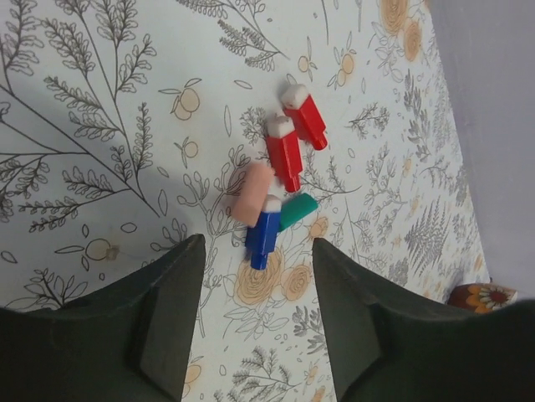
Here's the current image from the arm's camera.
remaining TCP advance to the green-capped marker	4 cm
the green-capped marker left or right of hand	Right
